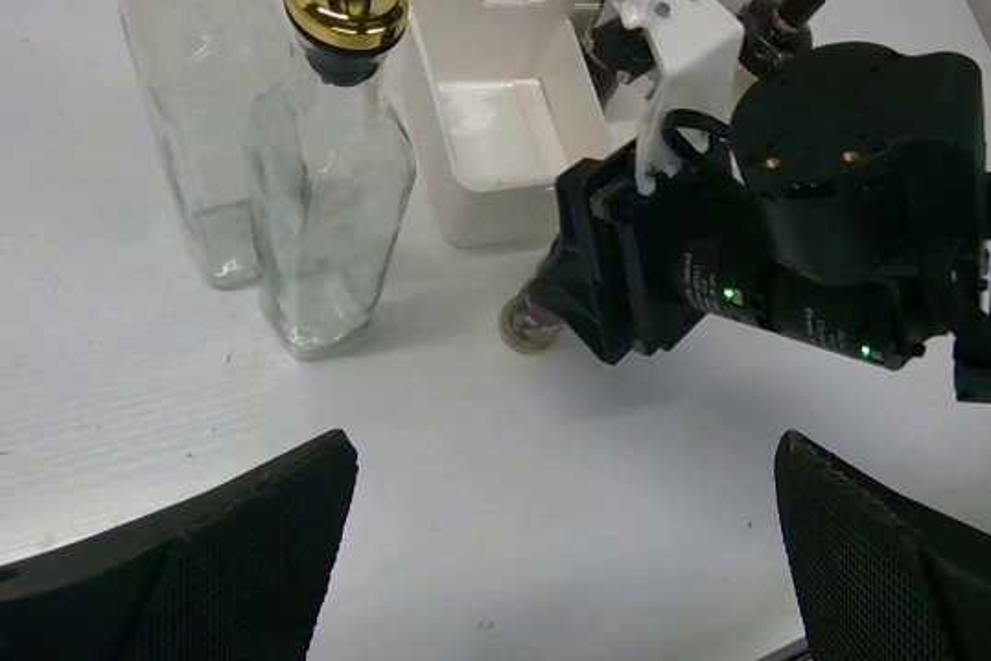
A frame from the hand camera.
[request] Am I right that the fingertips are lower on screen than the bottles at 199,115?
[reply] Yes
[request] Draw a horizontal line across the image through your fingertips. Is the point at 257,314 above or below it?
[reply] Above
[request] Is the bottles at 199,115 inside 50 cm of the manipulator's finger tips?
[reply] Yes
